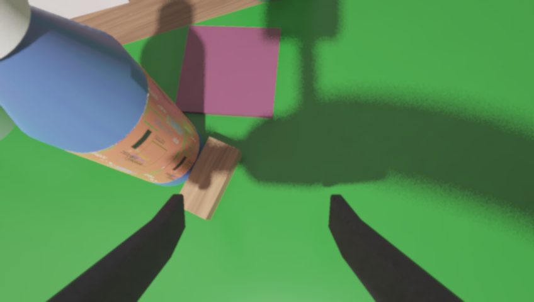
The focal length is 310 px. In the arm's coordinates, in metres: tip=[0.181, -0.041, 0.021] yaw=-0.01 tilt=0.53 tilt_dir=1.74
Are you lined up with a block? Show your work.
Block: pixel (210, 178)
Going straight down, the gripper lands at: (265, 217)
Offset right in the picture ≈ -0.039 m
Offset up in the picture ≈ 0.028 m
Picture right, in the arm's axes = (cos(yaw), sin(yaw)) = (cos(-0.01), sin(-0.01)) = (1.000, -0.010)
Picture up, in the arm's axes = (-sin(yaw), cos(yaw)) = (0.010, 1.000)
Move = offset right * picture right + offset up * picture up = -0.039 * (1.000, -0.010) + 0.028 * (0.010, 1.000) = (-0.039, 0.028) m
New position = tip + move = (0.181, -0.041) + (-0.039, 0.028) = (0.142, -0.013) m
Length of the move = sqrt((-0.039)^2 + 0.028^2) = 0.048 m
Lined up (within 0.02 m)? 0.048 >= 0.02, so no
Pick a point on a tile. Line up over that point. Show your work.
Tile: pixel (229, 71)
Going straight down, the gripper lands at: (265, 217)
Offset right in the picture ≈ -0.029 m
Offset up in the picture ≈ 0.117 m
Picture right, in the arm's axes = (cos(yaw), sin(yaw)) = (cos(-0.01), sin(-0.01)) = (1.000, -0.010)
Picture up, in the arm's axes = (-sin(yaw), cos(yaw)) = (0.010, 1.000)
Move = offset right * picture right + offset up * picture up = -0.029 * (1.000, -0.010) + 0.117 * (0.010, 1.000) = (-0.028, 0.117) m
New position = tip + move = (0.181, -0.041) + (-0.028, 0.117) = (0.153, 0.076) m
Length of the move = sqrt((-0.028)^2 + 0.117^2) = 0.120 m
Lined up to begin with (within 0.02 m)? 0.120 >= 0.02, so no
